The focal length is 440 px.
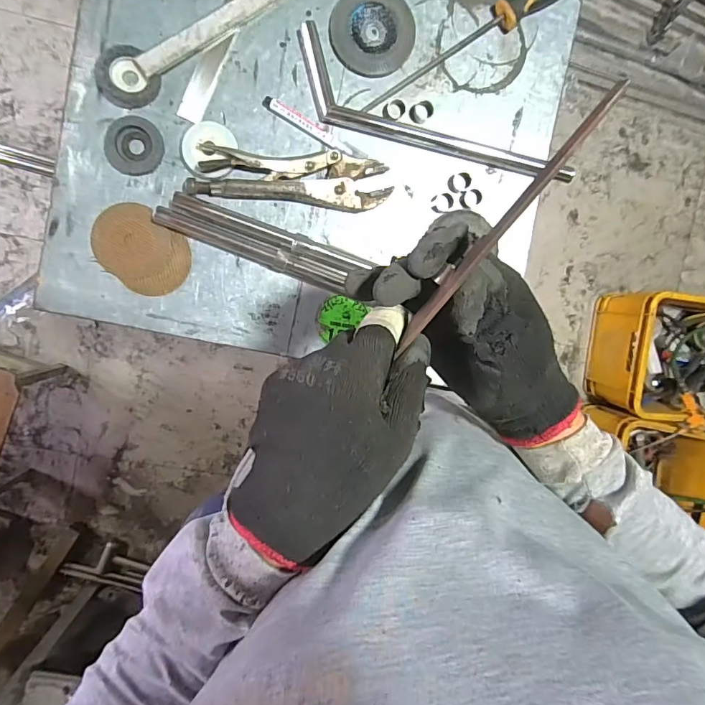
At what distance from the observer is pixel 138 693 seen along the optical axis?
28.4 cm

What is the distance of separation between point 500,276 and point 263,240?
11.82 inches

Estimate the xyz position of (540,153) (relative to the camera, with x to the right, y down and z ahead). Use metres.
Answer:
(0.231, -0.245, 0.527)

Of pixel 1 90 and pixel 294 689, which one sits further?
pixel 1 90

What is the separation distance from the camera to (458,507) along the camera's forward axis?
0.264m

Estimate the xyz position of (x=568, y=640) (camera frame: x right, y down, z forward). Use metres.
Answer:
(0.093, 0.123, 0.195)

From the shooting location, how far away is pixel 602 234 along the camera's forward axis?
146.7cm

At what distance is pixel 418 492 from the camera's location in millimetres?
279

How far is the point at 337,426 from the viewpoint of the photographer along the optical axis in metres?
0.251

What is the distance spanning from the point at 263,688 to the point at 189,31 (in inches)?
22.74

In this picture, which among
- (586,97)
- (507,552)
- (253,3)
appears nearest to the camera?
(507,552)

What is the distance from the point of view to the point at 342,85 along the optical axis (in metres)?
0.500

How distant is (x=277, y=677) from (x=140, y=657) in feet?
0.490

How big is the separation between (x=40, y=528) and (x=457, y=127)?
1629 millimetres

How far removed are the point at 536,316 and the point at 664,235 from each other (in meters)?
1.579

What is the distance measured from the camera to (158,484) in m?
1.451

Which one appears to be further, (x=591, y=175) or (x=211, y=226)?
(x=591, y=175)

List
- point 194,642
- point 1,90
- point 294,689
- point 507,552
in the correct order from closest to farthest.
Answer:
point 294,689 < point 507,552 < point 194,642 < point 1,90

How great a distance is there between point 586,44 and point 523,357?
1660 mm

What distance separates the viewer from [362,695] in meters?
0.182

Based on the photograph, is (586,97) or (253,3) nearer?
(253,3)

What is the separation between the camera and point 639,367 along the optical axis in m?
1.268

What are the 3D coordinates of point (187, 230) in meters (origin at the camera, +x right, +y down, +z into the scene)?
(-0.185, -0.139, 0.496)
